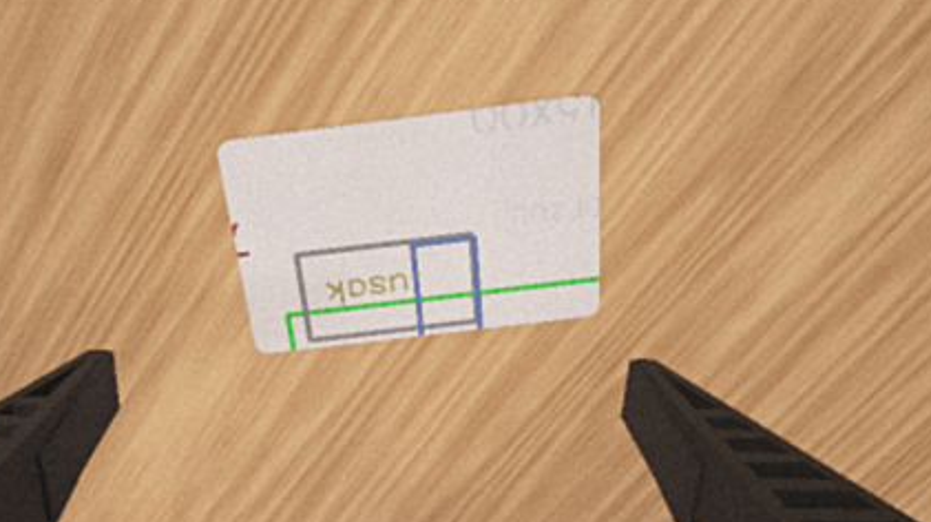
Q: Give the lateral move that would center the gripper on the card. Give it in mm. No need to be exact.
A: right by 11 mm
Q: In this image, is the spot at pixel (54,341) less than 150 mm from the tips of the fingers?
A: yes
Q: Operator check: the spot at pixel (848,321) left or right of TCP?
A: right
